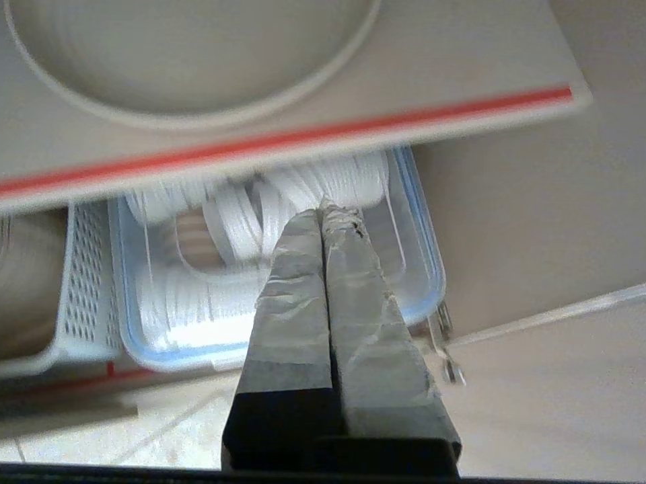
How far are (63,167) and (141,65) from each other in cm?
7.3

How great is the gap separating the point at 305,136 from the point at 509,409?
325 mm

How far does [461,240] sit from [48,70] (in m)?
0.35

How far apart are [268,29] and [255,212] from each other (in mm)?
208

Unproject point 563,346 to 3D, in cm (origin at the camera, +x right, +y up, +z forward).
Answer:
(16.1, -7.0, 30.4)

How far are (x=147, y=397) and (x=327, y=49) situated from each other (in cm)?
50.5

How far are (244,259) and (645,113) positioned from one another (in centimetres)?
32.7

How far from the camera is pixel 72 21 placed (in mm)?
242

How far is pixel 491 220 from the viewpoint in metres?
0.36

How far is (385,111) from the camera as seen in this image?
236 mm

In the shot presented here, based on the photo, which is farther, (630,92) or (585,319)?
(585,319)

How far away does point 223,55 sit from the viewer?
0.24 meters

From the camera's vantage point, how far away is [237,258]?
432mm

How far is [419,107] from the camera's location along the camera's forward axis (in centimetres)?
23.8

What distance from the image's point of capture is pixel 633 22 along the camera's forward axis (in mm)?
206

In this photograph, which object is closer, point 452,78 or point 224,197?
point 452,78

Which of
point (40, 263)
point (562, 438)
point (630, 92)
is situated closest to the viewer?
point (630, 92)

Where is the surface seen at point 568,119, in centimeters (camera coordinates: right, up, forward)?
(13.8, 6.9, 25.6)

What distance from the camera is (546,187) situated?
28.5 centimetres

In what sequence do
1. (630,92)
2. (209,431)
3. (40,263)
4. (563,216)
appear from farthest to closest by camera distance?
1. (209,431)
2. (40,263)
3. (563,216)
4. (630,92)

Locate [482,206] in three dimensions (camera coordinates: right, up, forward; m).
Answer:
(0.130, 0.029, 0.368)

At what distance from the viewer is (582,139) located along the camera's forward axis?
0.25 meters
